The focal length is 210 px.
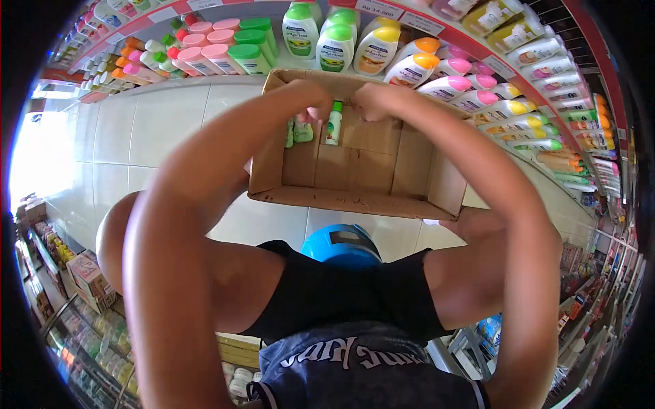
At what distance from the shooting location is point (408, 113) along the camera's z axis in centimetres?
25.5

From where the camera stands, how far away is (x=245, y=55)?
30.9cm

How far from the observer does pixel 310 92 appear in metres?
0.270

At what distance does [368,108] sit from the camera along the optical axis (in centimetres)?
31.9

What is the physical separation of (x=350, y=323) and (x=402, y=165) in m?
0.505

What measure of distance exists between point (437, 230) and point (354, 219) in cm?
31.4

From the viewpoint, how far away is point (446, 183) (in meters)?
0.522

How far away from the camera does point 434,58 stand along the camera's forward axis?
29.1cm

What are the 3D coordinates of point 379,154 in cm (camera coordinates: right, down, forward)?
(14.8, -16.1, 62.6)

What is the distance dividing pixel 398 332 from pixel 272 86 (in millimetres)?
532

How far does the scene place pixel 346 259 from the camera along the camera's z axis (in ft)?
1.624

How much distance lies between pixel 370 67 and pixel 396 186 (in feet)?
1.232

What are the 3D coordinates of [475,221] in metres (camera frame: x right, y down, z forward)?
(0.336, 0.037, 0.404)

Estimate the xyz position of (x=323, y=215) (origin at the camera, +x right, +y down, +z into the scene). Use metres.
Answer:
(-0.029, 0.030, 0.674)

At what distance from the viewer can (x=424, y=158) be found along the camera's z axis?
0.634m

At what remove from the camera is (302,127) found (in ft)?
1.849
